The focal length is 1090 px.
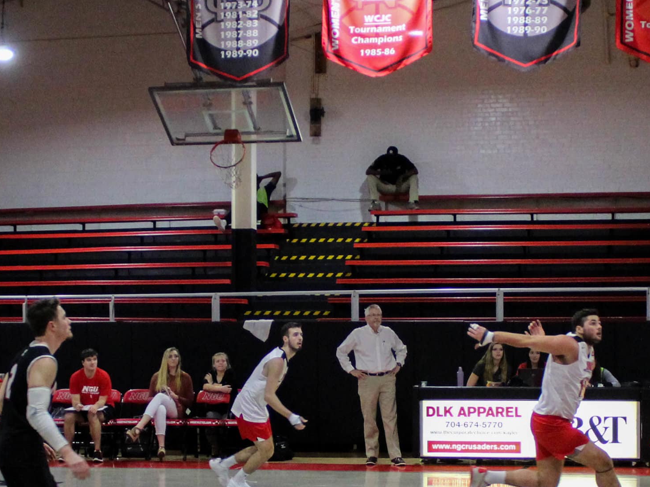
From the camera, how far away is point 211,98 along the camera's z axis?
47.3ft

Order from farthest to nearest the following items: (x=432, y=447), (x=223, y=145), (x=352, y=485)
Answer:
(x=223, y=145) → (x=432, y=447) → (x=352, y=485)

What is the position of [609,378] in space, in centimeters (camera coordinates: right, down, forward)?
(336, 160, 1286)

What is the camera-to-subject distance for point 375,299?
18705mm

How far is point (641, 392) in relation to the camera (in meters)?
12.8

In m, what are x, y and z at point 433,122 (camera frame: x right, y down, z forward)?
(2.24, -2.49, 22.63)

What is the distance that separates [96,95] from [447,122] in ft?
25.0

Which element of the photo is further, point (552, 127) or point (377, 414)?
point (552, 127)

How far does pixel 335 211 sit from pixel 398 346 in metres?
9.59

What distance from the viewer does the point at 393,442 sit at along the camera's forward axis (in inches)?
528

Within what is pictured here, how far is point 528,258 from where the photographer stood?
20116mm

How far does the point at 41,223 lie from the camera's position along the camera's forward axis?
22898mm

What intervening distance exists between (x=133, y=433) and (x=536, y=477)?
6.66 m

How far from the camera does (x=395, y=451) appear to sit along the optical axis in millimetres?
13378

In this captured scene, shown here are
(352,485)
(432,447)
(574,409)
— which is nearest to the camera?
(574,409)

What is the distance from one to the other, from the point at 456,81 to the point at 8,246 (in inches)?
389

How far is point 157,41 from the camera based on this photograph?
23531 mm

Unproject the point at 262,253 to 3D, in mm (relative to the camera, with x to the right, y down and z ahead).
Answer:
(-1233, 200, 21637)

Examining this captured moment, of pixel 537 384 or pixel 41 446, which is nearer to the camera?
pixel 41 446

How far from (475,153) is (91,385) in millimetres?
11043

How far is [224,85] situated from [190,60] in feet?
2.59

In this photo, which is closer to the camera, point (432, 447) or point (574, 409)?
point (574, 409)

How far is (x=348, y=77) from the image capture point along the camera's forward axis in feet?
75.9
